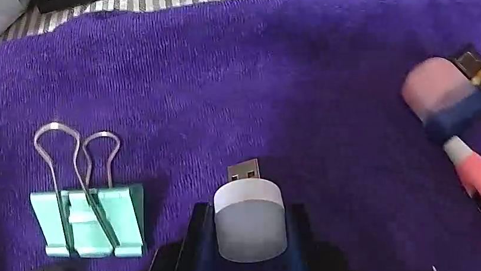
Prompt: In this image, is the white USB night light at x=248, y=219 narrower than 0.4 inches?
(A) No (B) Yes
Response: (A) No

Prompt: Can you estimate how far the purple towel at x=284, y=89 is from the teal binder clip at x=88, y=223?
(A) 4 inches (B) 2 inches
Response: (A) 4 inches

